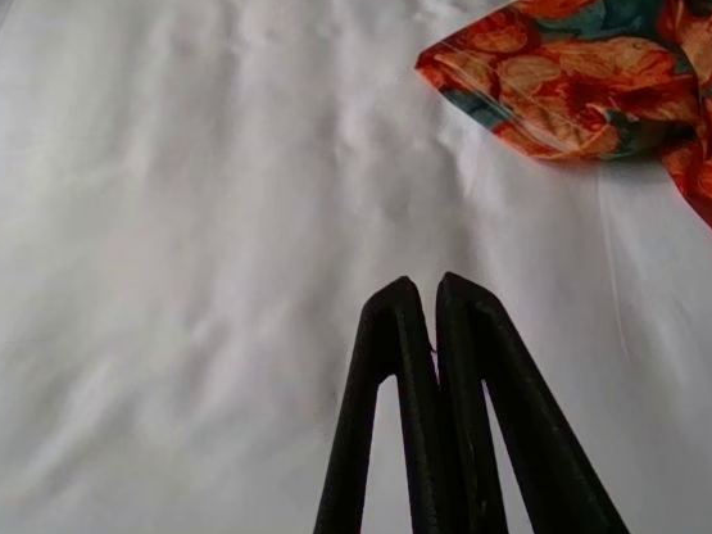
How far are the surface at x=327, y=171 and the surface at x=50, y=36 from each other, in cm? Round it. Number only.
26
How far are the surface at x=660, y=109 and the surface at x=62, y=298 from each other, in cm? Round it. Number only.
31
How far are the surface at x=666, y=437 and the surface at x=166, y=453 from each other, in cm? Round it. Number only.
19
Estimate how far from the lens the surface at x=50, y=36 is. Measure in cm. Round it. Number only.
58
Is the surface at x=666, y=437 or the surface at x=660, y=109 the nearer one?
surface at x=666, y=437
